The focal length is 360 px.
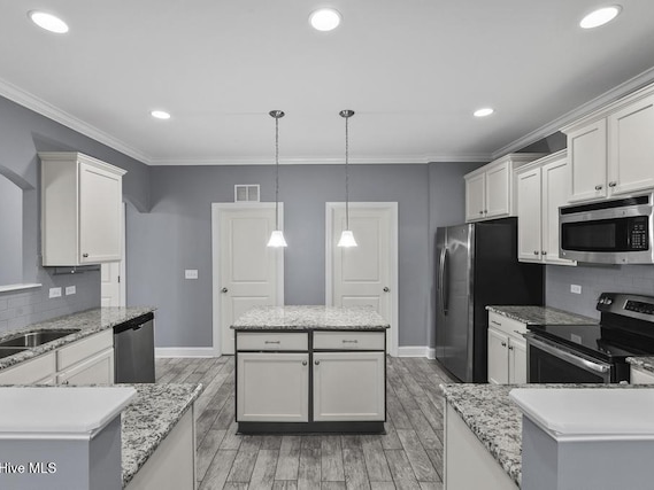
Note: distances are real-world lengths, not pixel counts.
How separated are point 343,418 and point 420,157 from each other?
3.39 meters

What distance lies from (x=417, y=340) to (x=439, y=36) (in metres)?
3.84

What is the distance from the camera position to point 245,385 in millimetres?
2831

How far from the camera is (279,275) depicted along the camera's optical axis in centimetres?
491

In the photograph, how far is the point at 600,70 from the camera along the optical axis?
2.50 metres

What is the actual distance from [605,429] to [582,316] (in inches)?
119

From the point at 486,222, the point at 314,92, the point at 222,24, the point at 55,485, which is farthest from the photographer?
the point at 486,222

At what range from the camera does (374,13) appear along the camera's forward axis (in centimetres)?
183

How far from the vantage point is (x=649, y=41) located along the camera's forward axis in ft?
7.05

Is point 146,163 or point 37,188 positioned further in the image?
point 146,163

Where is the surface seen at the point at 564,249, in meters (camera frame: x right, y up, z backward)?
(1.80, -0.03, -2.81)

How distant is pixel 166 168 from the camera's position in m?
4.92

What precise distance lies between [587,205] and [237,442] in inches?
122

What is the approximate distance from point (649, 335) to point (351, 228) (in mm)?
3209

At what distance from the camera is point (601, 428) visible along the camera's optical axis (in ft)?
2.28

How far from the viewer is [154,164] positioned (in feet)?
16.1

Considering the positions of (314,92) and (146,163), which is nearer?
(314,92)

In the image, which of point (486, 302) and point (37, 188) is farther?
point (486, 302)

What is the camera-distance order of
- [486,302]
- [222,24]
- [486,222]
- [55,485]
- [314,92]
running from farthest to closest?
1. [486,222]
2. [486,302]
3. [314,92]
4. [222,24]
5. [55,485]

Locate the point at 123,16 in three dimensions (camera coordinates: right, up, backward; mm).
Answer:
(-1031, 1158, -1820)

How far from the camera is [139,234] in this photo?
4.92m

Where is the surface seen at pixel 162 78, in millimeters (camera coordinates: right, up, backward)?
(-1149, 1163, -2516)

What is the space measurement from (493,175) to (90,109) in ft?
13.1
